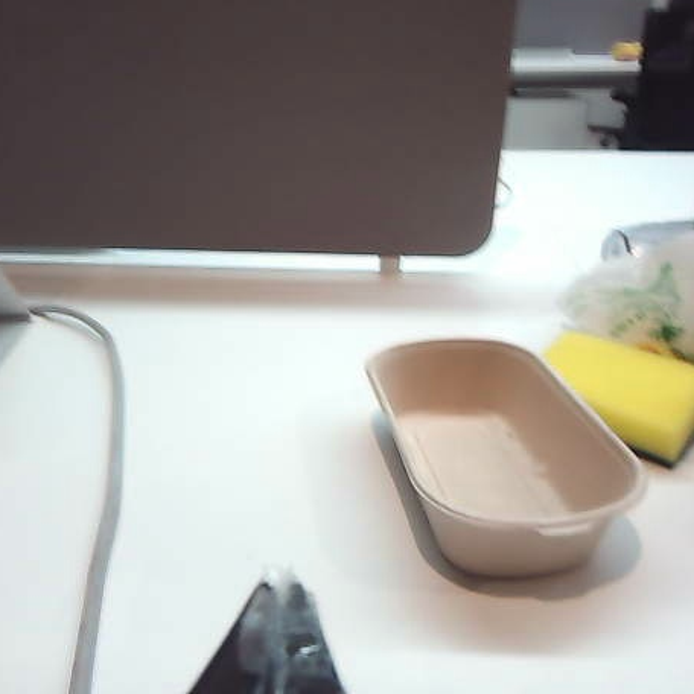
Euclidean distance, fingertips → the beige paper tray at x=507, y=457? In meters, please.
0.336 meters.
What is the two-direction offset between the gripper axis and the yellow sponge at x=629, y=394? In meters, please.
Right by 0.176 meters and down by 0.171 meters.
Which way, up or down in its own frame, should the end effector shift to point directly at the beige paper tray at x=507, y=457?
Down.
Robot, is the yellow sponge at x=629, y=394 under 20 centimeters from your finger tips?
No.
